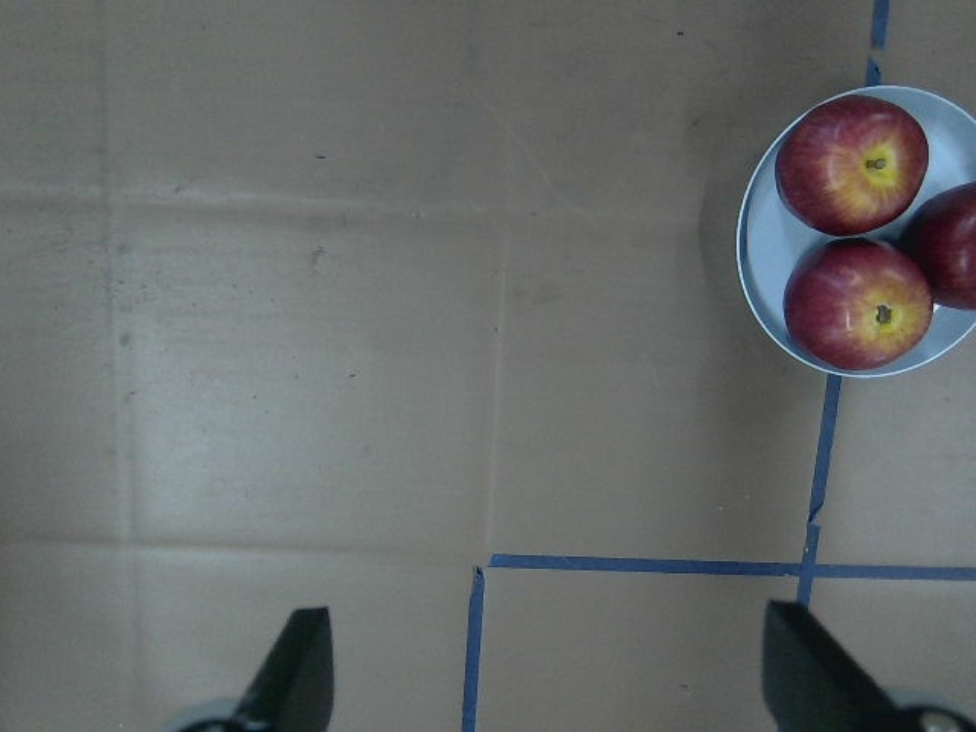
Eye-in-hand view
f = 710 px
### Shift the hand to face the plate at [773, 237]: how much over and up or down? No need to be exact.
Right: 171 mm and up: 114 mm.

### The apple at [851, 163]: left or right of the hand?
Right.

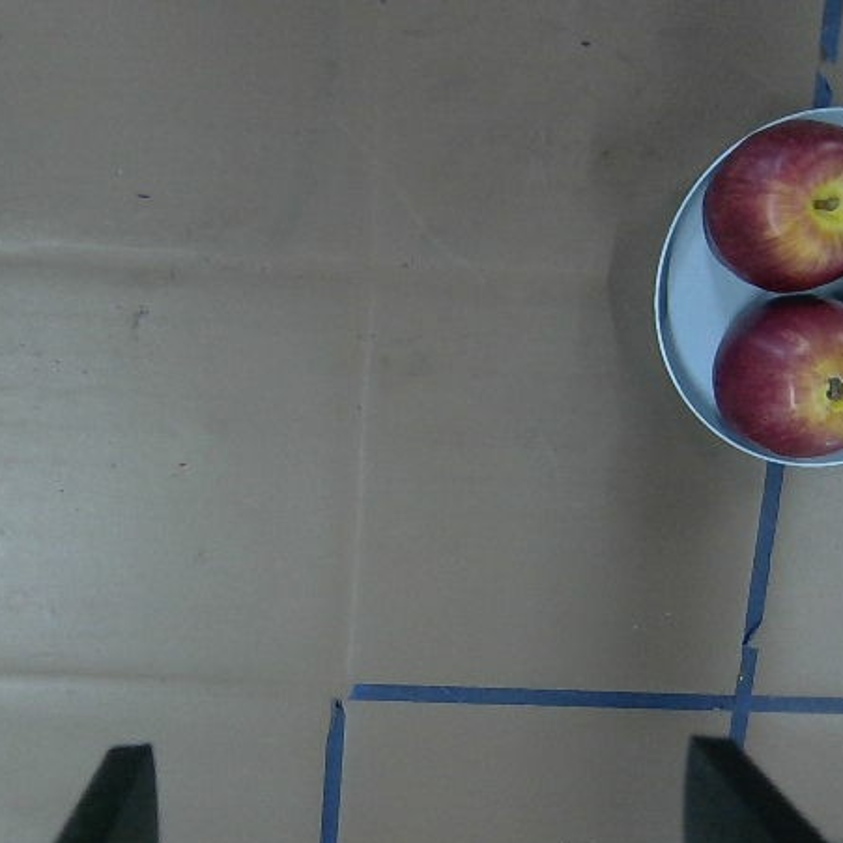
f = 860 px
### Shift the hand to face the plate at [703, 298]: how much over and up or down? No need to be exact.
Right: 173 mm and up: 110 mm.

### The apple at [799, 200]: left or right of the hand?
Right.

